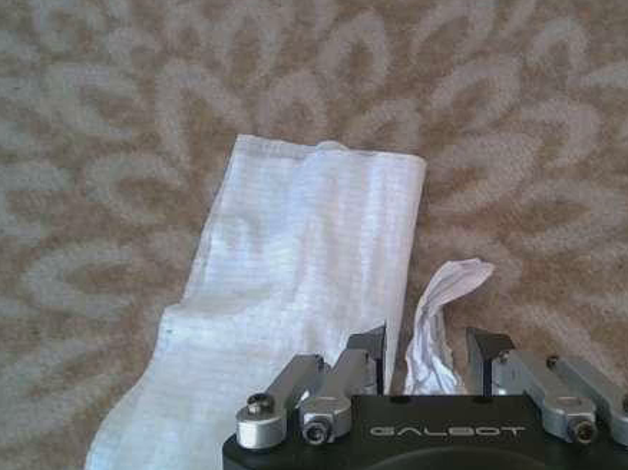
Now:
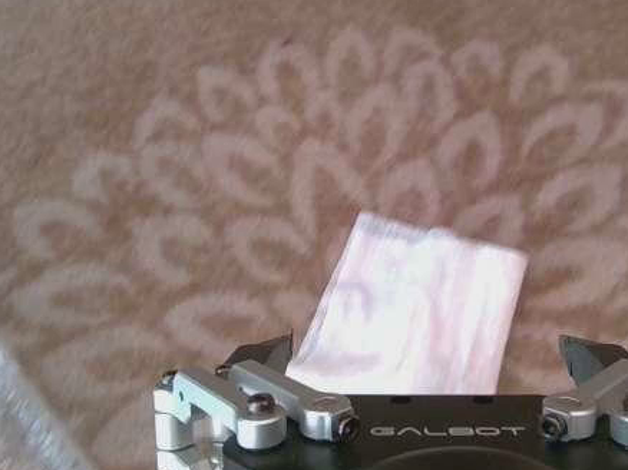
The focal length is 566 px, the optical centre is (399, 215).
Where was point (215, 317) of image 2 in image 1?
[83, 270]
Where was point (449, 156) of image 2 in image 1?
[333, 64]
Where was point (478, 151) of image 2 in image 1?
[364, 54]
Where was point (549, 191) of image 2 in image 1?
[445, 89]
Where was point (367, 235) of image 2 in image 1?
[249, 158]
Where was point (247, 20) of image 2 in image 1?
out of view
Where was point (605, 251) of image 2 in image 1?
[508, 146]
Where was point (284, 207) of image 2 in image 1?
[151, 139]
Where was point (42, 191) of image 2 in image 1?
out of view
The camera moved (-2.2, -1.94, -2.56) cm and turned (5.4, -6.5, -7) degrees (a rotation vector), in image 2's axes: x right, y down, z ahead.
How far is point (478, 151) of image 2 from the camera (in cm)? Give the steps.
Same point in image 1: (364, 54)
Lens distortion: small
Without the rotation = (364, 54) rotated by (-5.4, 6.5, 7) degrees = (445, 111)
Parallax in y = 111 - 151 = -40 px
Pixels from centre = 111 - 215 = -104 px
Depth = (focal length * move down - pixels from centre * move ahead) / parallax = (566 * (-1.94) - (-104) * (-2.56)) / (-40) = (-1098.04 - 266.24) / (-40) = -1364.28 / (-40) = 34.1 cm
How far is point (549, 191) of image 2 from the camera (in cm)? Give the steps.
Same point in image 1: (445, 89)
Lens distortion: small
Without the rotation = (445, 89) rotated by (-5.4, 6.5, 7) degrees = (521, 153)
Parallax in y = 153 - 191 = -38 px
Pixels from centre = 153 - 215 = -62 px
Depth = (focal length * move down - pixels from centre * move ahead) / parallax = (566 * (-1.94) - (-62) * (-2.56)) / (-38) = (-1098.04 - 158.72) / (-38) = -1256.76 / (-38) = 33.1 cm
